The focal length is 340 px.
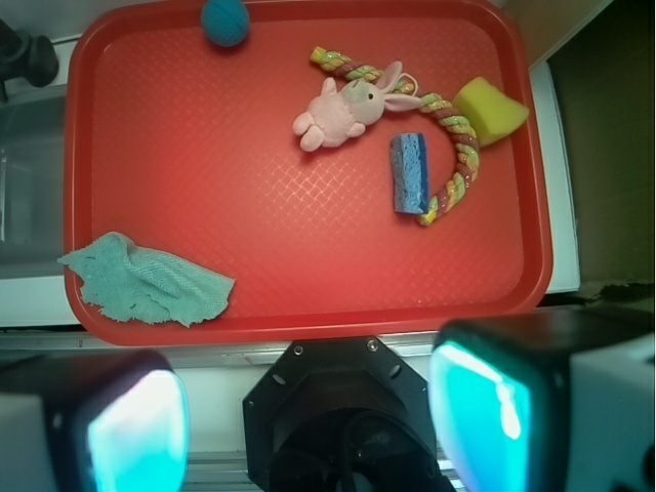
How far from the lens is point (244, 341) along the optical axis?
0.275 m

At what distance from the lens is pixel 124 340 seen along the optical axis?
0.278 meters

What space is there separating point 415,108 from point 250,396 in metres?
0.282

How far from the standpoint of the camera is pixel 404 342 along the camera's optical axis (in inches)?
11.06

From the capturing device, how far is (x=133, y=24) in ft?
0.980

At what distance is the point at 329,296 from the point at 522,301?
16.0 cm

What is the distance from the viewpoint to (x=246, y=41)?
301mm

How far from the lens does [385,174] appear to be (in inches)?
11.48

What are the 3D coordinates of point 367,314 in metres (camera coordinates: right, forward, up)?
(0.047, 0.282, -0.053)

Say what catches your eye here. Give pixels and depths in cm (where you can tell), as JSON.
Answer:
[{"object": "blue sponge", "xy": [410, 172], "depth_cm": 26.7}, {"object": "braided rope", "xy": [452, 132]}, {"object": "red tray", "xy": [306, 267], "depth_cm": 28.8}]

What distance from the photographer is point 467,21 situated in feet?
0.979

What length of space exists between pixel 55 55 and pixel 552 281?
0.513 meters

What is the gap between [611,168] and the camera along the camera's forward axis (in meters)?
0.255

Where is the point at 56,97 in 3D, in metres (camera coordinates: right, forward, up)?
(-0.242, 0.299, 0.146)

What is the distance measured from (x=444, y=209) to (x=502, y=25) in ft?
0.597
